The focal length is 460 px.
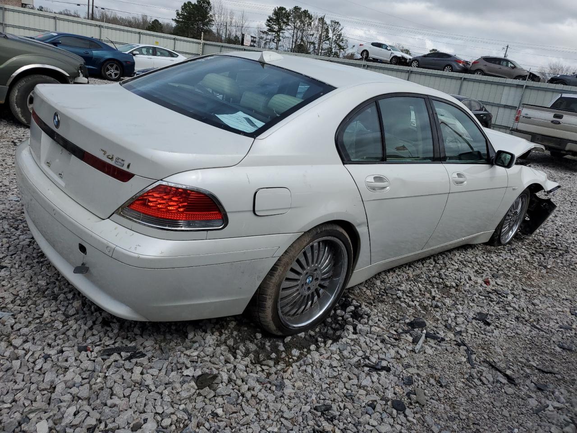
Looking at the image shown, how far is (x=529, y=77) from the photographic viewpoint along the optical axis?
2678cm

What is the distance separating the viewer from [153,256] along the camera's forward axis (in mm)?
2016

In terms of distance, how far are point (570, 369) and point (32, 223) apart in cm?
354

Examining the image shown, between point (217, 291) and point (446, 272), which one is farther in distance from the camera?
point (446, 272)

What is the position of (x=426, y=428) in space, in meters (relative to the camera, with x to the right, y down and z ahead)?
(0.70, 1.08, 2.33)

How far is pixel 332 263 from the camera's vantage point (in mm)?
2932

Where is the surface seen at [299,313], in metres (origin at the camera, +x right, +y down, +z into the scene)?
(0.07, 0.61, 2.88)

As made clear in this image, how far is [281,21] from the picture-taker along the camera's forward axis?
56.4m

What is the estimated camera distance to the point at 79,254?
2244 mm

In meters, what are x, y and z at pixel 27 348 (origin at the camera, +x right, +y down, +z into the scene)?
(-1.35, 0.69, 2.37)

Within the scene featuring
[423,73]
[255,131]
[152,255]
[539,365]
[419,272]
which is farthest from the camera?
[423,73]

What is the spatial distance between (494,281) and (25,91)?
6592 mm

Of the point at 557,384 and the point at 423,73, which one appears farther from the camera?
the point at 423,73

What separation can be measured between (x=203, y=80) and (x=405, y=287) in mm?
2259

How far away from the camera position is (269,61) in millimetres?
3172

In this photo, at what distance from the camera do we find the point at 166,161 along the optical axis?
2.02 m

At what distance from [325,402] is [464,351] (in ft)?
3.87

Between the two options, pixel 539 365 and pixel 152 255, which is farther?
pixel 539 365

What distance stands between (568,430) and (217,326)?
202cm

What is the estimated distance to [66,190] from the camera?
2.36m

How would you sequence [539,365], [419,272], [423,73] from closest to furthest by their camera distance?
1. [539,365]
2. [419,272]
3. [423,73]

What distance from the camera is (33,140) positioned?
110 inches

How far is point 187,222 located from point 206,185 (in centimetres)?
19
